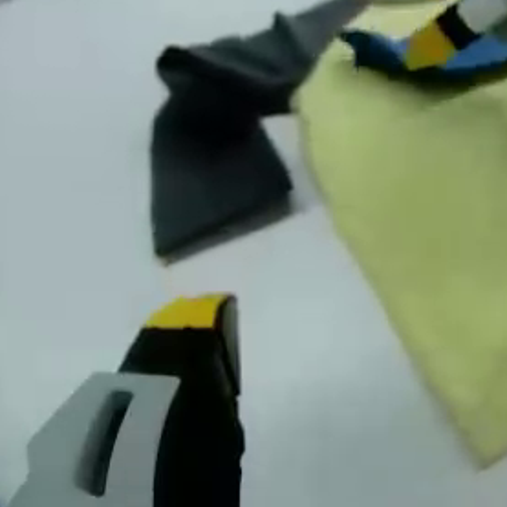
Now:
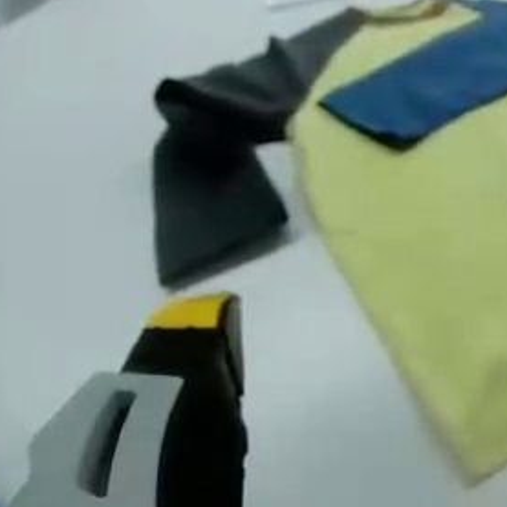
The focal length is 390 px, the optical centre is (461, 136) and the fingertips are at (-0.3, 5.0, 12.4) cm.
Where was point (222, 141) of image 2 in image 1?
[227, 112]
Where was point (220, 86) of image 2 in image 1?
[225, 57]
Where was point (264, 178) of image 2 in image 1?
[269, 149]
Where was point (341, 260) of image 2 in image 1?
[346, 232]
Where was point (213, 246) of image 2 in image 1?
[213, 216]
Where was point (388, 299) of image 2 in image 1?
[394, 272]
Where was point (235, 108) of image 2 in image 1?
[240, 79]
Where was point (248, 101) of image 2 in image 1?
[253, 73]
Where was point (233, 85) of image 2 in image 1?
[238, 56]
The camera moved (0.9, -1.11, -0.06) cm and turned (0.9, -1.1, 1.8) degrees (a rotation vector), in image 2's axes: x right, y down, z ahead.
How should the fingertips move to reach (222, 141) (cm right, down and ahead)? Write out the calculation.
Same point in image 1: (227, 112)
Lens distortion: too large to triangulate
Depth by eye ~ 23.0 cm
Right of the camera ~ -16.3 cm
Down from the camera ~ 0.4 cm
Offset = (right, down, depth) - fingertips = (-16.3, 0.4, 23.0) - (-0.3, 5.0, 12.4) = (-16.0, -4.6, 10.6) cm
Between the fingers? no
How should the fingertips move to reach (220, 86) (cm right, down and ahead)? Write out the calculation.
Same point in image 1: (225, 57)
Lens distortion: too large to triangulate
Depth by eye ~ 24.2 cm
Right of the camera ~ -17.5 cm
Down from the camera ~ -3.6 cm
Offset = (right, down, depth) - fingertips = (-17.5, -3.6, 24.2) - (-0.3, 5.0, 12.4) = (-17.2, -8.6, 11.8) cm
Between the fingers? no
